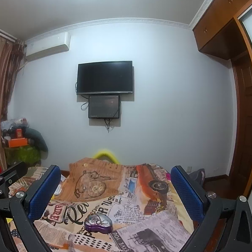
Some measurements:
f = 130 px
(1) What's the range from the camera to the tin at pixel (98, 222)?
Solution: roughly 36.8cm
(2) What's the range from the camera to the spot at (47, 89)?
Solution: roughly 163.2cm
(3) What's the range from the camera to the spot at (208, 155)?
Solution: roughly 166.1cm
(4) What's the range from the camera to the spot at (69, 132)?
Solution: roughly 166.7cm
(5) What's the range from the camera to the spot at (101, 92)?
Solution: roughly 156.1cm
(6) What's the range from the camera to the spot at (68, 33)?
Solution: roughly 148.0cm
